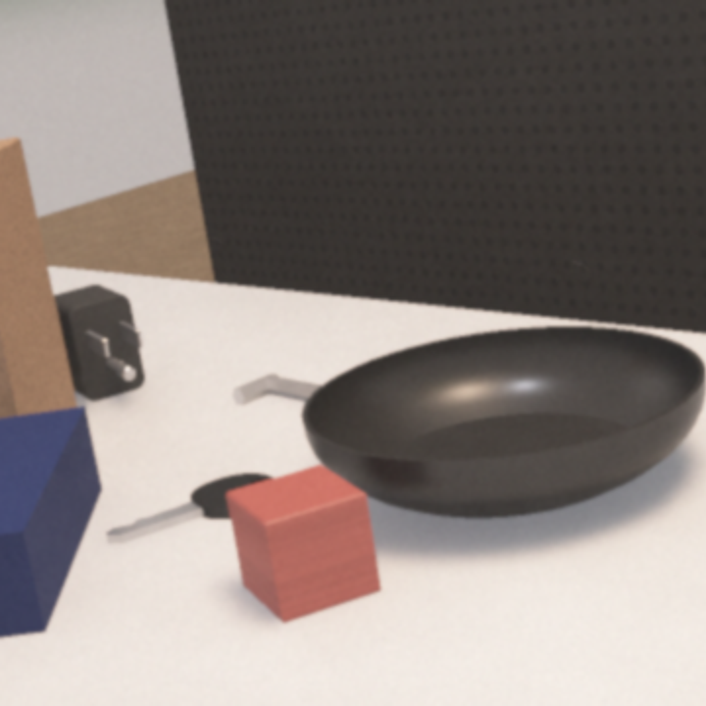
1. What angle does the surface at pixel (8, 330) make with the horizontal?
89°
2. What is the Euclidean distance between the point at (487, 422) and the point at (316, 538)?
10.8 cm
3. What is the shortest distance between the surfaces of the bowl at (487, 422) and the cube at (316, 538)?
0.7 cm
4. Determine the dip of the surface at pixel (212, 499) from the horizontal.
2°
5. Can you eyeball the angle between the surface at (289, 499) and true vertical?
90°
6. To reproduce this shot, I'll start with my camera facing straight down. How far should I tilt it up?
74°
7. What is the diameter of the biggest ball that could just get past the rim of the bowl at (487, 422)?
10.1 cm
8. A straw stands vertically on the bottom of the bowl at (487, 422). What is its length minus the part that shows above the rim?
2.1 cm
